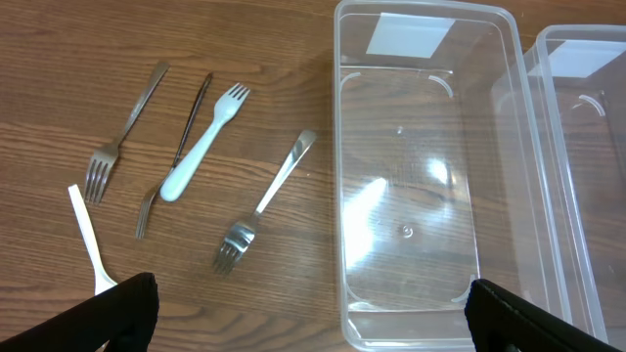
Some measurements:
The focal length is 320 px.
Tap the white plastic fork at [201, 142] on its side farthest from the white utensil handle at [86, 235]. Does it scoot right or left as the camera sees it?
Answer: Left
Claim one: the white plastic fork at [201, 142] sits left of the white utensil handle at [86, 235]. Claim two: the white plastic fork at [201, 142] sits right of the white utensil handle at [86, 235]. Which claim is false, the first claim or the second claim?
Answer: The first claim
